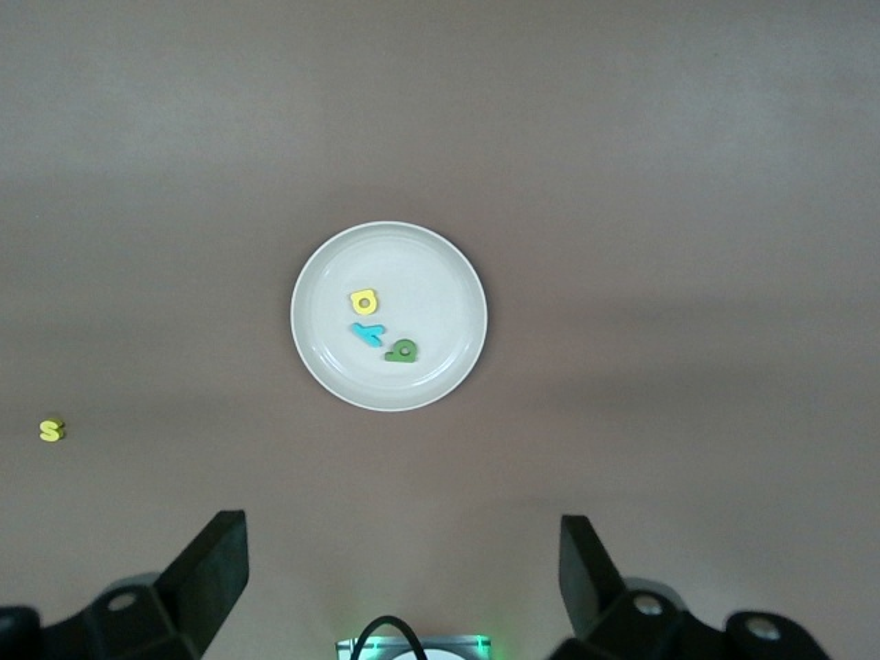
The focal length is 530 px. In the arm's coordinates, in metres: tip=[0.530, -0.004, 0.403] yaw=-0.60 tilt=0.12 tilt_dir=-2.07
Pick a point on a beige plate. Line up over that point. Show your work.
Beige plate: at (426, 275)
Where the gripper would land: (424, 299)
Error right in the image ≈ 0.004 m
Error up in the image ≈ 0.024 m
Image right, in the arm's axes = (cos(yaw), sin(yaw)) = (cos(-0.60), sin(-0.60)) = (0.825, -0.565)
Image up, in the arm's axes = (-sin(yaw), cos(yaw)) = (0.565, 0.825)
Move = error right * image right + error up * image up = 0.004 * (0.825, -0.565) + 0.024 * (0.565, 0.825) = (0.017, 0.018) m
Goal = tip + move = (0.530, -0.004) + (0.017, 0.018) = (0.547, 0.014) m
Length of the move = sqrt(0.017^2 + 0.018^2) = 0.025 m
Lined up to begin with (within 0.02 m)? 0.025 >= 0.02, so no
